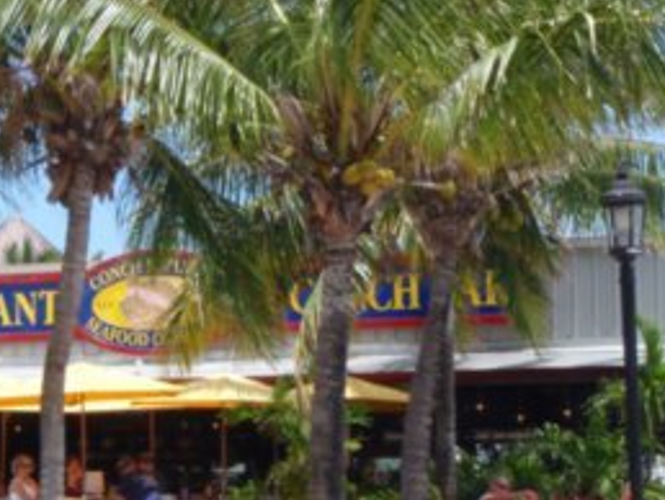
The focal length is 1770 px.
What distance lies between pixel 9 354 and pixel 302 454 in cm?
656

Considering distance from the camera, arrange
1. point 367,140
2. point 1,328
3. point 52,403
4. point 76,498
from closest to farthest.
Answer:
point 367,140
point 52,403
point 76,498
point 1,328

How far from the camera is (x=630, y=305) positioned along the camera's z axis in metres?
12.6

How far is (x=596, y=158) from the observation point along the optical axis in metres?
17.0

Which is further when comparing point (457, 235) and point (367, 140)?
point (457, 235)

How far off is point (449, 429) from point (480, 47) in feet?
26.0

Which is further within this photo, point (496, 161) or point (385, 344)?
point (385, 344)

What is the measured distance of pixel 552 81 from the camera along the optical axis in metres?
10.8

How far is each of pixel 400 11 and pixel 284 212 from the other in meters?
4.84

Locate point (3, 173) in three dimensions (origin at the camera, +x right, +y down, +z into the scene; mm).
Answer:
(-3110, -727, 16649)

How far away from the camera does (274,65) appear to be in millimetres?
11369

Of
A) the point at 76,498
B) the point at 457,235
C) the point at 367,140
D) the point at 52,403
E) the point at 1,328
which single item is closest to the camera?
the point at 367,140

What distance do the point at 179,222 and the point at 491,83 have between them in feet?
17.1

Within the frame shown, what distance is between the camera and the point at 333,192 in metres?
11.1

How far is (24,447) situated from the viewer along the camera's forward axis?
81.8 feet

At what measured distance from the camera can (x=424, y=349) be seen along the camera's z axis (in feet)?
53.9

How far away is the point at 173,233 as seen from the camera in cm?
1559

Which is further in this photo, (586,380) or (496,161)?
(586,380)

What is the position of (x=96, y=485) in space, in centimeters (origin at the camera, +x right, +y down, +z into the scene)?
(-268, 269, 1993)

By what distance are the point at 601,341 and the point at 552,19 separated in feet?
36.2

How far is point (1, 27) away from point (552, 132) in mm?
3400

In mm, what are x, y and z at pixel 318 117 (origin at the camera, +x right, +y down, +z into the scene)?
(-91, -817, 11018)

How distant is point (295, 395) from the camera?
61.5 ft
